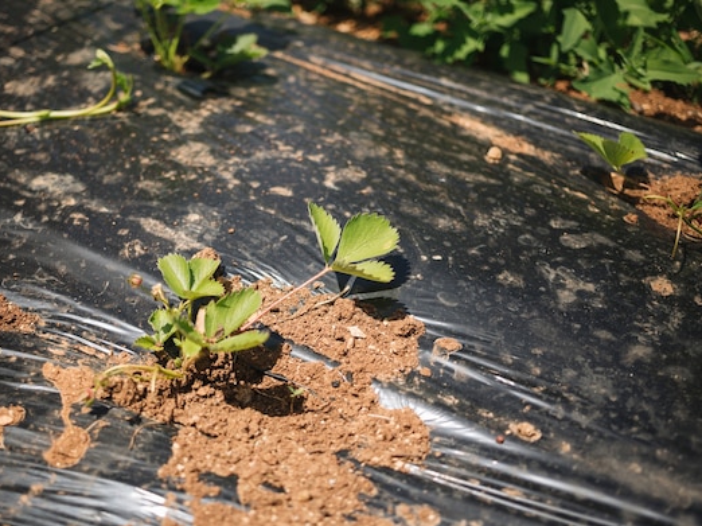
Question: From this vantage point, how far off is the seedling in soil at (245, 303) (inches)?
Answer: around 17.6 in

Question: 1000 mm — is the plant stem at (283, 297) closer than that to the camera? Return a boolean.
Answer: true

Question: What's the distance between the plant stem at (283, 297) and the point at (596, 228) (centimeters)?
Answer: around 20.7 cm

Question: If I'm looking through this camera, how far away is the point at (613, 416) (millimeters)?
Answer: around 440 mm

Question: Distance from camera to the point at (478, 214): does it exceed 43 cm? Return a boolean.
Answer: true

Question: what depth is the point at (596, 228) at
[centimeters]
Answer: around 53.4 cm

